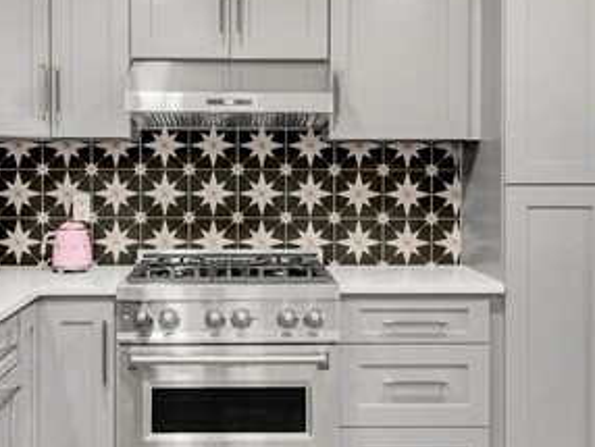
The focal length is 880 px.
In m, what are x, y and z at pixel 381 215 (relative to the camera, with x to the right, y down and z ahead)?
(0.35, -0.04, 3.72)

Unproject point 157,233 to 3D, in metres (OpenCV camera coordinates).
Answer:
(-0.59, 0.04, 3.69)

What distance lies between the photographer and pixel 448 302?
3124 millimetres

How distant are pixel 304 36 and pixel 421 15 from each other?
45cm

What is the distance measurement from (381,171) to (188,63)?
0.93m

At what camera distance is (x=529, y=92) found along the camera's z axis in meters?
3.06

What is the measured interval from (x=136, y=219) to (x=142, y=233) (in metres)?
0.07

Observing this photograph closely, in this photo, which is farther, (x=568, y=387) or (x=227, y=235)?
(x=227, y=235)

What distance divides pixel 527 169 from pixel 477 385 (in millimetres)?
778

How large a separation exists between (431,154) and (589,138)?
0.78m

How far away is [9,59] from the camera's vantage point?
322cm

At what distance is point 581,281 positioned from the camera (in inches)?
122

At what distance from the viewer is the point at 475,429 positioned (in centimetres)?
313

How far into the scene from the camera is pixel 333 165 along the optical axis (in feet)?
12.2

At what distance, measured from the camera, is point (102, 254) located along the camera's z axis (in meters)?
3.68

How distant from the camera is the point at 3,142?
363 centimetres

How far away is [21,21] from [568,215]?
2.10m

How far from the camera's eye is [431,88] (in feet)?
11.0

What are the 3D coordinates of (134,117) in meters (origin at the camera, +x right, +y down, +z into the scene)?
(-0.63, -0.41, 3.38)

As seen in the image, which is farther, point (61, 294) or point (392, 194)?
point (392, 194)
